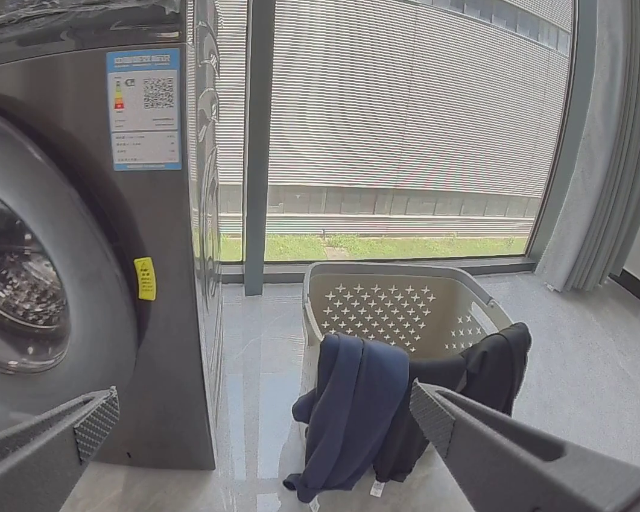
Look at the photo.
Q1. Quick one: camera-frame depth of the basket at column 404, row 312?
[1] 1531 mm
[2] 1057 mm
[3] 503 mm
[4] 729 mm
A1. [4]

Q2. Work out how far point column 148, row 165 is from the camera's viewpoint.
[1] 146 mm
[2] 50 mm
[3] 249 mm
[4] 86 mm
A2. [3]

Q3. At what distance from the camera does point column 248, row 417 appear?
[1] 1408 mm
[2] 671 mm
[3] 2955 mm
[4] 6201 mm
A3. [2]

